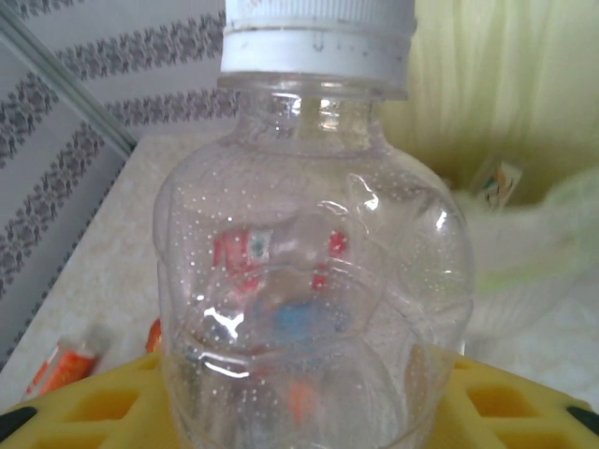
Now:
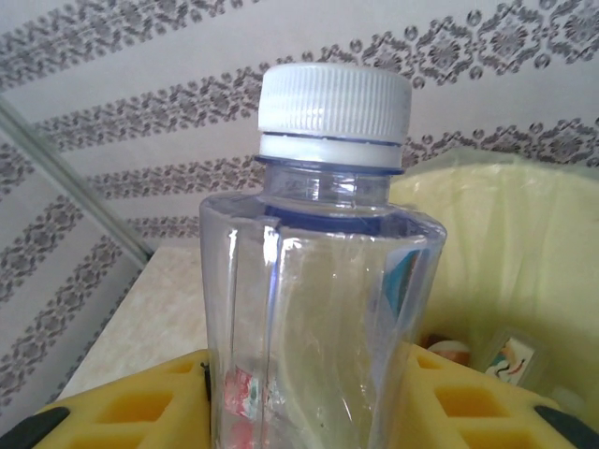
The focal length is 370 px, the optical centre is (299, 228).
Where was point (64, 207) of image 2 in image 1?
[36, 86]
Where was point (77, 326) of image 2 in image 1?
[67, 214]
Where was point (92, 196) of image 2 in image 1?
[66, 76]
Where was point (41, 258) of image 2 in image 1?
[20, 141]
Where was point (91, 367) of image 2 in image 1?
[88, 247]
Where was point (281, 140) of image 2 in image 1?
moved
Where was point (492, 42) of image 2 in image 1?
out of view
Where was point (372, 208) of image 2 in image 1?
moved
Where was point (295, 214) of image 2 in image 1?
moved
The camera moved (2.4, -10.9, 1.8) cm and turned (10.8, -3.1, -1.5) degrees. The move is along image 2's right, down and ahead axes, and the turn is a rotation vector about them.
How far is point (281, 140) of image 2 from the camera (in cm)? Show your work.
In image 1: it moved, so can't triangulate
Depth by eye ≈ 7.3 cm
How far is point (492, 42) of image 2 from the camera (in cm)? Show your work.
In image 1: out of view, so can't triangulate
Depth by eye ≈ 36.2 cm
